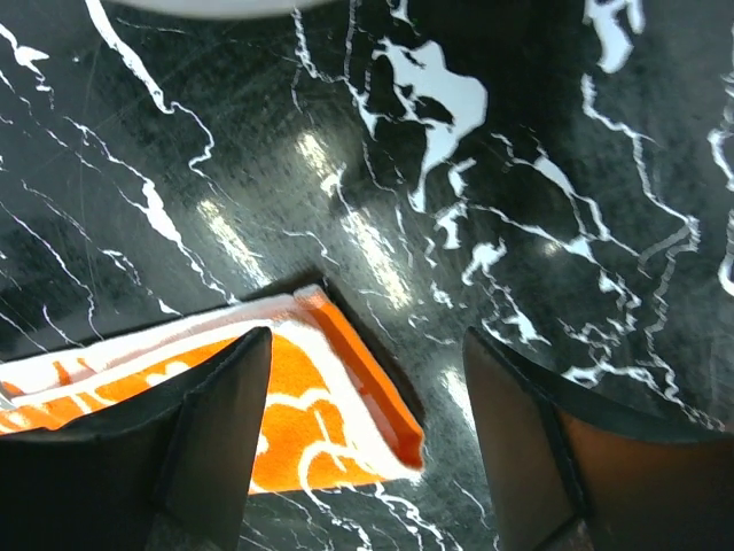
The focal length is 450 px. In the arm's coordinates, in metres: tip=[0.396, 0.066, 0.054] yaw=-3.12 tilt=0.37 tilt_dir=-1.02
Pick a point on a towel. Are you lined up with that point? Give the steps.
Towel: at (340, 427)
Spot straight below the gripper: (387, 271)
Error right in the picture ≈ -0.021 m
Error up in the picture ≈ -0.082 m
Picture right, in the arm's axes = (cos(yaw), sin(yaw)) = (cos(-3.12), sin(-3.12)) = (-1.000, -0.022)
Picture up, in the arm's axes = (-sin(yaw), cos(yaw)) = (0.022, -1.000)
Move = error right * picture right + error up * picture up = -0.021 * (-1.000, -0.022) + (-0.082) * (0.022, -1.000) = (0.019, 0.082) m
Target = tip + move = (0.396, 0.066) + (0.019, 0.082) = (0.415, 0.148) m
Distance to move = sqrt(0.019^2 + 0.082^2) = 0.084 m
Lined up (within 0.02 m)? 0.084 >= 0.02, so no
